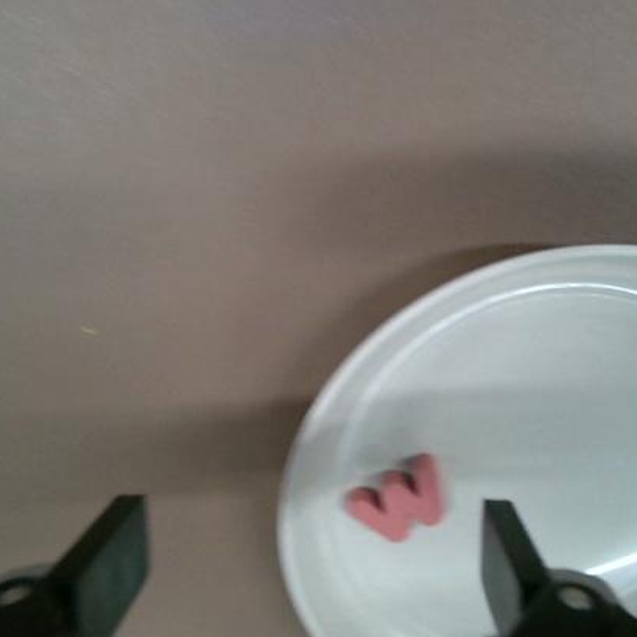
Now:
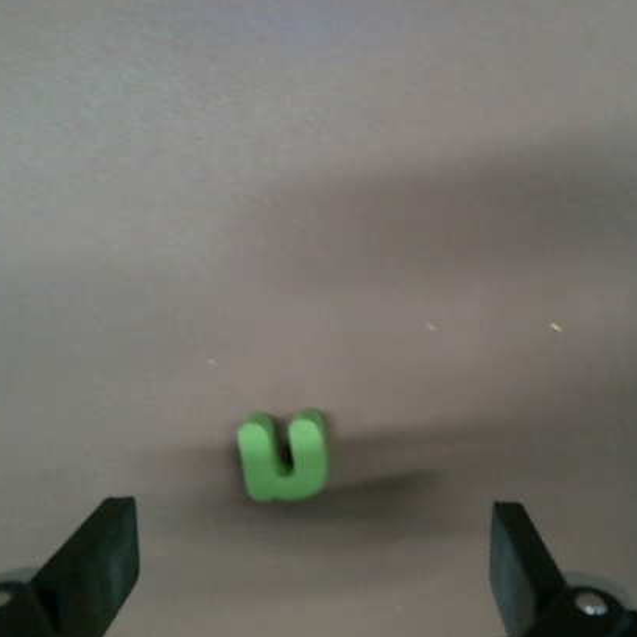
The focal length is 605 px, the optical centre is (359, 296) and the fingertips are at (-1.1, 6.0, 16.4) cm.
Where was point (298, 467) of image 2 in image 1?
out of view
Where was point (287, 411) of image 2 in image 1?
out of view
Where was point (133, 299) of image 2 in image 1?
out of view
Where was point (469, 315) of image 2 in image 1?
[18, 312]
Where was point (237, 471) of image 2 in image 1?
out of view
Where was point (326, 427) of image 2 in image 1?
out of view
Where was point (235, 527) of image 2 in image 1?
out of view
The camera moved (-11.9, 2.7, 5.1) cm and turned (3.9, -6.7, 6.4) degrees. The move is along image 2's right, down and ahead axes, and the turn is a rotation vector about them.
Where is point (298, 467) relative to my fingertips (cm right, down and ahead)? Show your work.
Same point in image 1: out of view, so can't triangulate
Depth by eye ~ 16.9 cm
Right of the camera = (x - centre x) * depth / focal length = (298 - 359) * 16.9 / 605 = -1.7 cm
Down from the camera = (y - centre y) * depth / focal length = (467 - 296) * 16.9 / 605 = 4.8 cm
Offset = (right, down, depth) - fingertips = (-1.7, 4.8, 16.9) - (-1.1, 6.0, 16.4) = (-0.6, -1.2, 0.5) cm
If I closed now, would that point be between the fingertips? maybe
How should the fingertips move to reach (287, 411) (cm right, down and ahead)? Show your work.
Same point in image 1: out of view, so can't triangulate
Depth by eye ~ 17.3 cm
Right of the camera = (x - centre x) * depth / focal length = (287 - 359) * 17.3 / 605 = -2.1 cm
Down from the camera = (y - centre y) * depth / focal length = (411 - 296) * 17.3 / 605 = 3.3 cm
Offset = (right, down, depth) - fingertips = (-2.1, 3.3, 17.3) - (-1.1, 6.0, 16.4) = (-1.0, -2.7, 0.9) cm
If I closed now, would that point be between the fingertips? no
